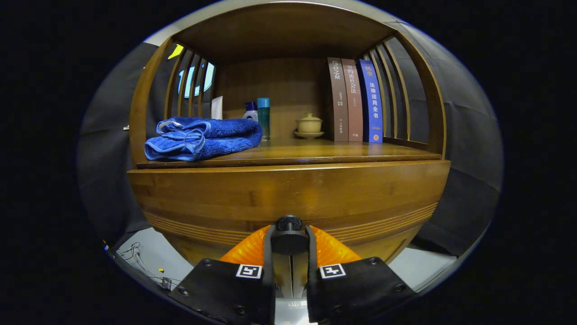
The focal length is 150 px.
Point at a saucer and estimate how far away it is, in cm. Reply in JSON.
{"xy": [309, 136], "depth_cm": 39.4}
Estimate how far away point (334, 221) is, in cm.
14.8
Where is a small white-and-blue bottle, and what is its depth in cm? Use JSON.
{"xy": [250, 111], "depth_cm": 40.9}
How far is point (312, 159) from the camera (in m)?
0.148
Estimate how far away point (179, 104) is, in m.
0.251
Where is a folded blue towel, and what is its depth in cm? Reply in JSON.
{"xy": [203, 137], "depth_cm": 14.0}
